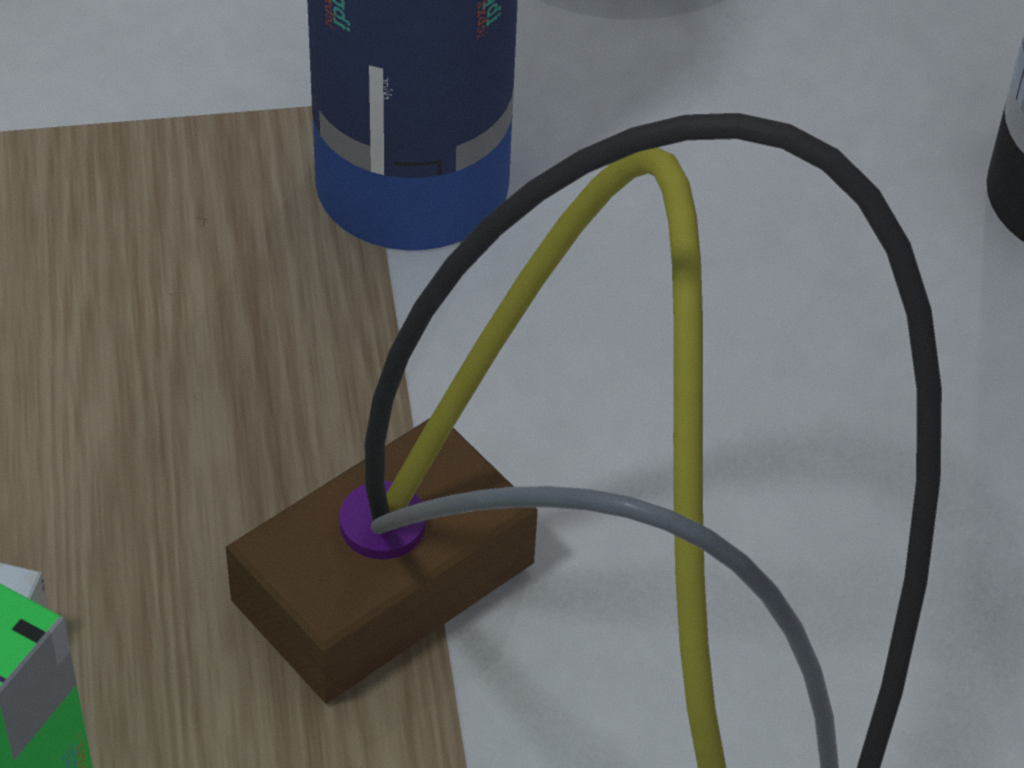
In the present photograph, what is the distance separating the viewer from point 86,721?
821 mm

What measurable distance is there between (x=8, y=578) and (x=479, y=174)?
0.243 meters

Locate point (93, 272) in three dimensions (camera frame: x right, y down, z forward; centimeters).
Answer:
(-15.8, -4.2, 94.4)

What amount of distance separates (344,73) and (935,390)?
33.9 cm

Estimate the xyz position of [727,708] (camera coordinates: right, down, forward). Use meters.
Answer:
(0.072, 0.108, 0.833)

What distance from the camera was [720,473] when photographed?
894 mm

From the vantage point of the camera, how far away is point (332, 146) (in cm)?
93.1

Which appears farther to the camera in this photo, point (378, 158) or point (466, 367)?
point (378, 158)

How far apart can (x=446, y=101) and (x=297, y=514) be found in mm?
166

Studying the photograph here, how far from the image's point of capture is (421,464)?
811 mm

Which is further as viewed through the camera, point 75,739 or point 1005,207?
point 1005,207

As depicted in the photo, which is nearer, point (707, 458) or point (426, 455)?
point (426, 455)

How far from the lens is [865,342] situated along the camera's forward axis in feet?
3.068

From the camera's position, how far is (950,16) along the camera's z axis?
1.049 meters

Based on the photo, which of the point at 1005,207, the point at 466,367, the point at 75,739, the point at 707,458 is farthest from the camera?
the point at 1005,207

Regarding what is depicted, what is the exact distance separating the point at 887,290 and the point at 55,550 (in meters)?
0.327

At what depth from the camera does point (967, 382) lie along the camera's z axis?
36.40 inches

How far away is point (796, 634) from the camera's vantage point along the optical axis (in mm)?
556

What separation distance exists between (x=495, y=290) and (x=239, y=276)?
9.7 centimetres

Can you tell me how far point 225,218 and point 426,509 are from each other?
0.377m

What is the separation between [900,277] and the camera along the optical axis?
60.5cm

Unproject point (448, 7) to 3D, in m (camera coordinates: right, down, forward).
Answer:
(-0.022, -0.130, 0.862)

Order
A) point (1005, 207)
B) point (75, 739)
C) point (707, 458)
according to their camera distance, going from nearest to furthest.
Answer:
point (75, 739) < point (707, 458) < point (1005, 207)
